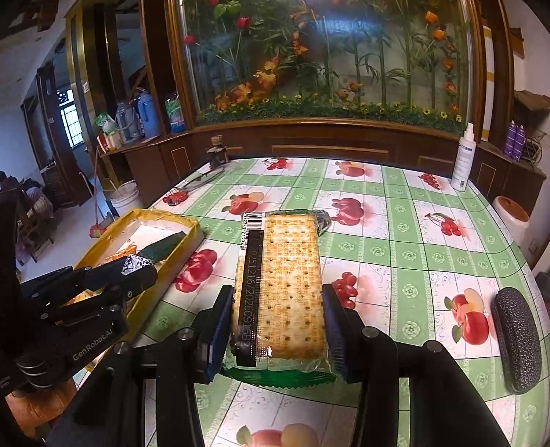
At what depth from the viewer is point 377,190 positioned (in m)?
0.449

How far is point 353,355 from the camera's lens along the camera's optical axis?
0.063 metres

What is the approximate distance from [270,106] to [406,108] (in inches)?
31.09

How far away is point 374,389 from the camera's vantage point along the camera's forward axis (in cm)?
4.5

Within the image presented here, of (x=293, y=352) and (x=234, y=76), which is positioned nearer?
(x=293, y=352)

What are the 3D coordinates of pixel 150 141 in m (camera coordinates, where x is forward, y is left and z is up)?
(1.341, 0.869, 0.579)

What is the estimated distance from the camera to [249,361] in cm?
8.4

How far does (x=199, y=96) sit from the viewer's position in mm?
1280

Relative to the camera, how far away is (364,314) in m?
0.233

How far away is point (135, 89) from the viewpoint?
4.775 ft

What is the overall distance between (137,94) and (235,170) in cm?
152.6

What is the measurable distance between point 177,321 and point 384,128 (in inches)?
48.21

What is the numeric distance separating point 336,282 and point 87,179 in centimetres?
407.7

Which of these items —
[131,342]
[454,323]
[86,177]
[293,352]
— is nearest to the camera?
[293,352]

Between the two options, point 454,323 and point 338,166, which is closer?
point 454,323

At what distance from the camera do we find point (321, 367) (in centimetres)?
8.4

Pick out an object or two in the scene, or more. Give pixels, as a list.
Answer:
- black glasses case (516, 339)

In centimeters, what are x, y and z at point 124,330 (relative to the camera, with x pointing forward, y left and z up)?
(10.2, 9.1, -6.3)
